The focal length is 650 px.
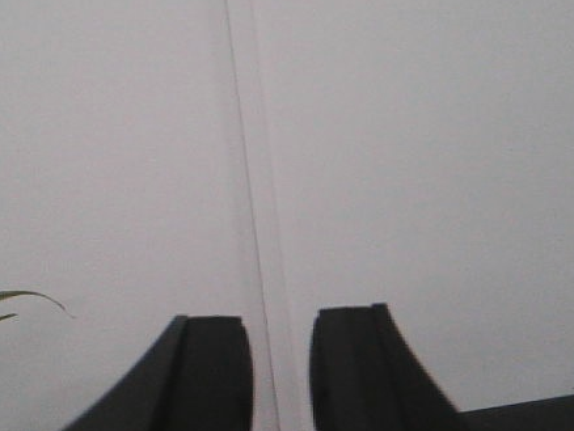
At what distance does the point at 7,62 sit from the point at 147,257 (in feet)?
0.813

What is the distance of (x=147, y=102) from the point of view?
0.672 meters

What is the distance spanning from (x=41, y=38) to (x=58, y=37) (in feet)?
0.055

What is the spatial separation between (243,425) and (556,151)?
738 mm

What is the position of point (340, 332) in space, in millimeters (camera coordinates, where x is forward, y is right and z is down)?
(104, 8, 19)

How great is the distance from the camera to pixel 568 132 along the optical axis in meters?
0.745

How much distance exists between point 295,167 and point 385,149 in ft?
0.340

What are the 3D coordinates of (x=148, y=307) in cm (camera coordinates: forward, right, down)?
(72.7, -15.5, 10.3)

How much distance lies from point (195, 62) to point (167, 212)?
0.543 feet

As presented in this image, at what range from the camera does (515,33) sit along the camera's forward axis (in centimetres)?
71.0

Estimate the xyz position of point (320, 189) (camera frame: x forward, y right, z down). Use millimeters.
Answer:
(721, 38, -29)

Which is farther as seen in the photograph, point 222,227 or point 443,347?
point 443,347

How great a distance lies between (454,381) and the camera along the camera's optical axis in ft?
2.636

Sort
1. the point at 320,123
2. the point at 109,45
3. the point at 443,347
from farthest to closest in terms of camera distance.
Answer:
the point at 443,347 > the point at 320,123 > the point at 109,45

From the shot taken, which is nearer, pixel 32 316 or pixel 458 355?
pixel 32 316

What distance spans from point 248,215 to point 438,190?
21.9 cm

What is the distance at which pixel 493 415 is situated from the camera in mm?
806

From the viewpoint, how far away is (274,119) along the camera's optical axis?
2.282ft

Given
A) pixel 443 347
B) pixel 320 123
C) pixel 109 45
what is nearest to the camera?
pixel 109 45

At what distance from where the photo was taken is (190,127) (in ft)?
2.247

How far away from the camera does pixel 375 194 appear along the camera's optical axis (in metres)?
0.731

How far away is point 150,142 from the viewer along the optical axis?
0.683m

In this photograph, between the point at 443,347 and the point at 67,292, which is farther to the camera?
the point at 443,347
